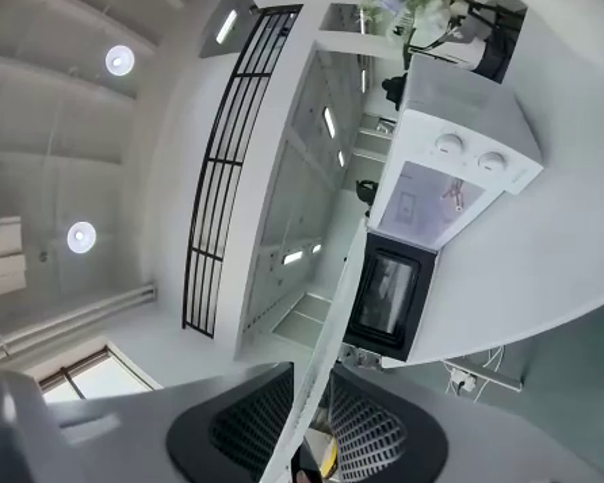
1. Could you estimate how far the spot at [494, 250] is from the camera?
I'd say 30.2 cm.
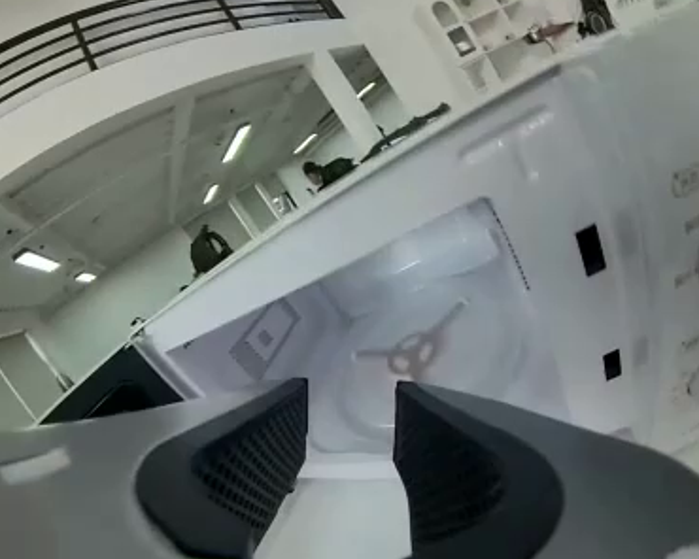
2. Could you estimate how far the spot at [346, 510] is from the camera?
I'd say 25.2 cm.
